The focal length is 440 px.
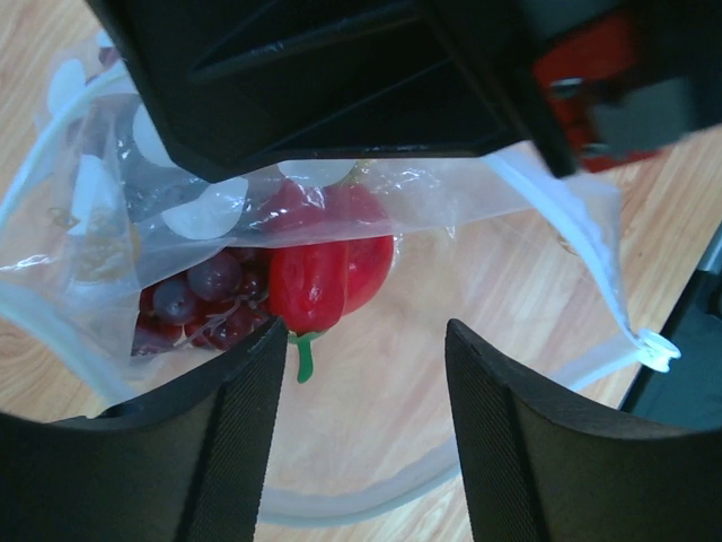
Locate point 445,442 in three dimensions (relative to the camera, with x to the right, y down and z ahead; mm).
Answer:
(50, 109, 285)

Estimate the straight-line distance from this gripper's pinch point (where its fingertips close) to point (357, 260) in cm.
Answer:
6.8

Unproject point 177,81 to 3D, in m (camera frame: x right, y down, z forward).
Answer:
(-0.032, -0.033, 0.074)

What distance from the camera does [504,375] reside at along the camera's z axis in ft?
0.317

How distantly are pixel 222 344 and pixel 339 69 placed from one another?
0.490 feet

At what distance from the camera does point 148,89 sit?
0.076 meters

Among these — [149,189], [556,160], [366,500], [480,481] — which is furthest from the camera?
[366,500]

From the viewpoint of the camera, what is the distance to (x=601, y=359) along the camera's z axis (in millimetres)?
297

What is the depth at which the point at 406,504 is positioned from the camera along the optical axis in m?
0.281

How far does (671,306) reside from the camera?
30.4cm

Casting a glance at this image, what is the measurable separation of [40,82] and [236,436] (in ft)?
0.917

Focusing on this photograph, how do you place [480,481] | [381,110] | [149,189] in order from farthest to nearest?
[149,189]
[480,481]
[381,110]

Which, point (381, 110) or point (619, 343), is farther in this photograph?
point (619, 343)

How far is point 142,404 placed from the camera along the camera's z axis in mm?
80

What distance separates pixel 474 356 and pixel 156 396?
0.239 ft

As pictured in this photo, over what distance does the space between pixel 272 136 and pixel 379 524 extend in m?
0.270

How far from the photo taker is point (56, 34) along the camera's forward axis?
0.262m

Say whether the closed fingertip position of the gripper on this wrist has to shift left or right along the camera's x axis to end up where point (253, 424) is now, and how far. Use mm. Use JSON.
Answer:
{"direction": "left", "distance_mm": 28}

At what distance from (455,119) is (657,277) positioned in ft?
1.010

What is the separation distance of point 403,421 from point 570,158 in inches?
10.26

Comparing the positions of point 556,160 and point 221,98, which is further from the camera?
point 221,98

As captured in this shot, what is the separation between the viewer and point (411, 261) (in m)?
0.284

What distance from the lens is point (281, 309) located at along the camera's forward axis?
0.183 metres

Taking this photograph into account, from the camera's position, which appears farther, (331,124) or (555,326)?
(555,326)

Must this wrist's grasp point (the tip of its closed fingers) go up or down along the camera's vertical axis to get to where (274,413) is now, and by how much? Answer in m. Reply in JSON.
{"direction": "down", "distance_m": 0.022}

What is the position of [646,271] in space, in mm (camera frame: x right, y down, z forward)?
(193, -2, 303)

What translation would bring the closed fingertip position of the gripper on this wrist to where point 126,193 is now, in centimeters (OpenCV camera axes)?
(-8.3, -4.9, 0.4)
